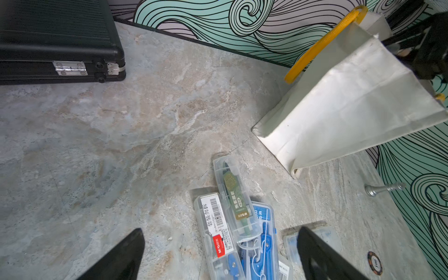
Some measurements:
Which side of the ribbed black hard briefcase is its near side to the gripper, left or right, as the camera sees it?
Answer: Right
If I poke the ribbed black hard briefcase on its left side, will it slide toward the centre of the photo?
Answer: Yes
